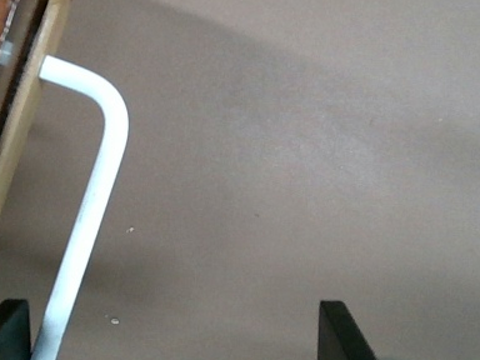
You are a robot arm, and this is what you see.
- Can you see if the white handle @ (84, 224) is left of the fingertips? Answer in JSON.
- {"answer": true}
